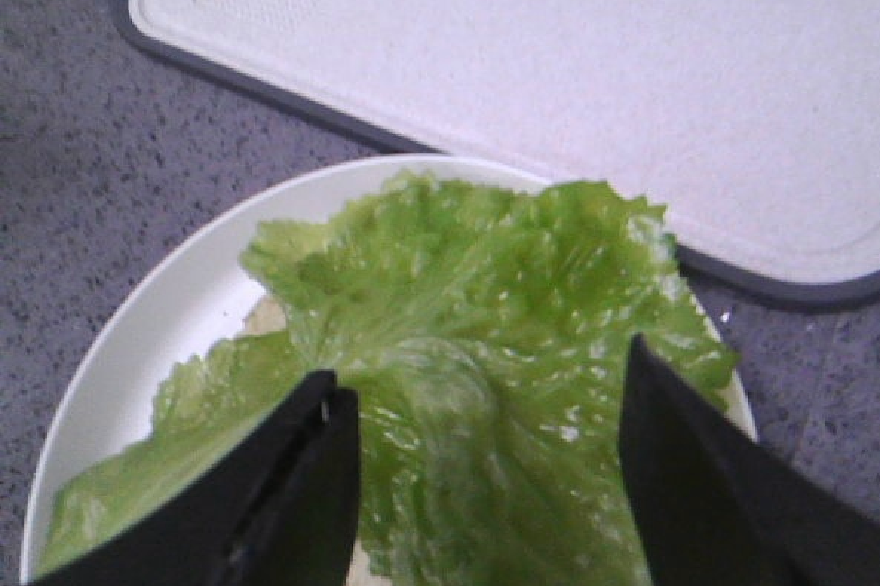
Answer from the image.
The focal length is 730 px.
(1) Along the approach vector, what's the offset from the TCP to the lettuce seen at <475, 370> in cm? Number only.
Solution: 4.8
(2) How far left or right of the fingertips is the lettuce seen at <475, 370> in cm? Number only. Positive means right.
Solution: -0.2
